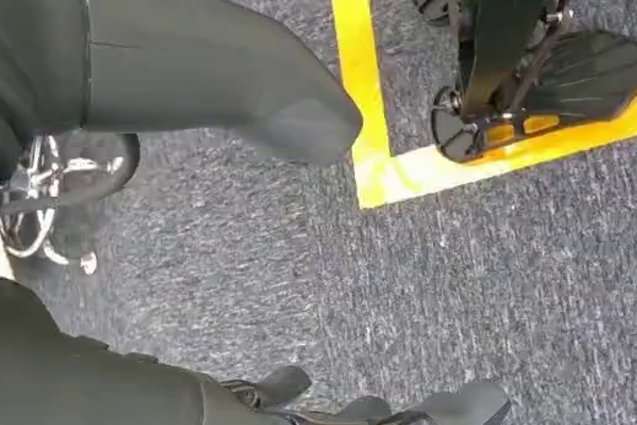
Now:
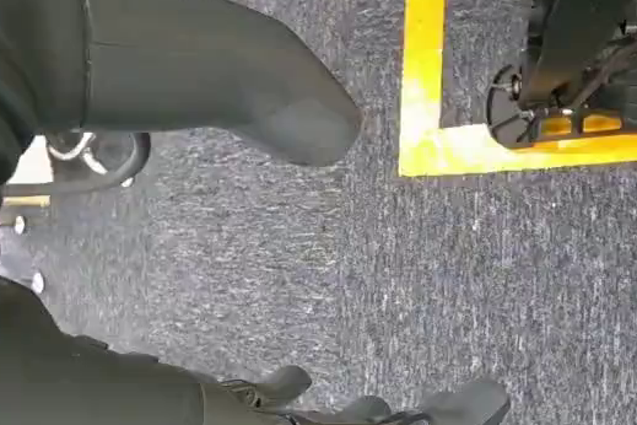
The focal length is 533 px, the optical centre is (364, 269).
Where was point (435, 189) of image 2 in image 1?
[397, 215]
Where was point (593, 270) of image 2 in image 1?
[563, 261]
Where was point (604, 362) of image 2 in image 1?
[593, 348]
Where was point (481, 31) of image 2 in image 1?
[414, 62]
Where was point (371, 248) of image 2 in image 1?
[345, 285]
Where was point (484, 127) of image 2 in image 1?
[432, 147]
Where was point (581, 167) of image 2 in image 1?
[531, 167]
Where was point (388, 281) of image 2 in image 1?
[368, 313]
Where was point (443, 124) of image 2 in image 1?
[394, 153]
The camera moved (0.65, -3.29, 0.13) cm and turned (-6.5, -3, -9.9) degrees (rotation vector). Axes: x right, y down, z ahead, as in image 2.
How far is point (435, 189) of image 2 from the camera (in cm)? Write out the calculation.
Same point in image 1: (397, 215)
Lens distortion: small
Without the rotation = (397, 215) rotated by (6.5, 3, 9.9) degrees = (440, 162)
Disparity in y = 162 - 189 = -27 px
Pixels from centre = 162 - 269 = -107 px
Depth = (focal length * move down - pixels from centre * move ahead) / disparity = (533 * (-3.29) - (-107) * 0.13) / (-27) = (-1753.57 - (-13.91)) / (-27) = -1739.66 / (-27) = 64.4 cm
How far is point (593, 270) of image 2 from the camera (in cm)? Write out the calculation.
Same point in image 1: (563, 261)
Lens distortion: small
Without the rotation = (563, 261) rotated by (6.5, 3, 9.9) degrees = (600, 237)
Disparity in y = 237 - 270 = -33 px
Pixels from centre = 237 - 269 = -32 px
Depth = (focal length * move down - pixels from centre * move ahead) / disparity = (533 * (-3.29) - (-32) * 0.13) / (-33) = (-1753.57 - (-4.16)) / (-33) = -1749.41 / (-33) = 53.0 cm
